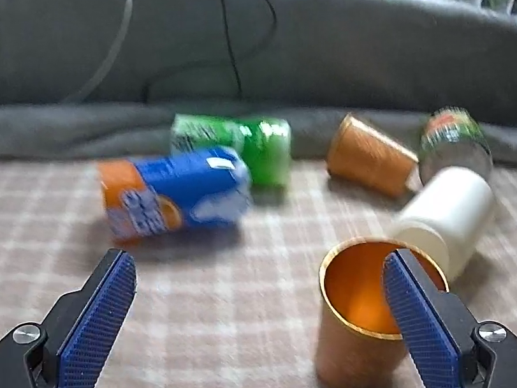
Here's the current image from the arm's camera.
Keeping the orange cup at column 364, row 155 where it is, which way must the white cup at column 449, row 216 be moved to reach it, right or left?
left
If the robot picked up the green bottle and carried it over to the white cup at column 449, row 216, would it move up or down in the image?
down
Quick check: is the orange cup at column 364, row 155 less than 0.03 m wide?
no
